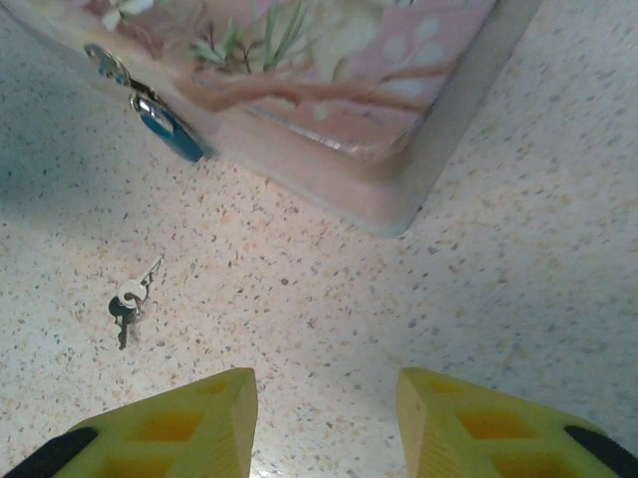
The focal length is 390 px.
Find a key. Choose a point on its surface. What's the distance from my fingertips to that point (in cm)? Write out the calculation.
Where the fingertips would meet: pixel (326, 387), depth ≈ 9.3 cm
Key: pixel (134, 291), depth ≈ 20.3 cm
Ahead = object depth - fingertip depth = 20.3 - 9.3 = 11.0 cm
Right of the fingertips ≈ -9.9 cm
Down from the fingertips ≈ -0.9 cm
Total distance = √(ahead² + right² + down²) = √(11.0² + (-9.9)² + (-0.9)²) = 14.8 cm
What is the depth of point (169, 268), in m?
0.206
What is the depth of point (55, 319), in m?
0.213
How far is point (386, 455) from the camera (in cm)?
16.0
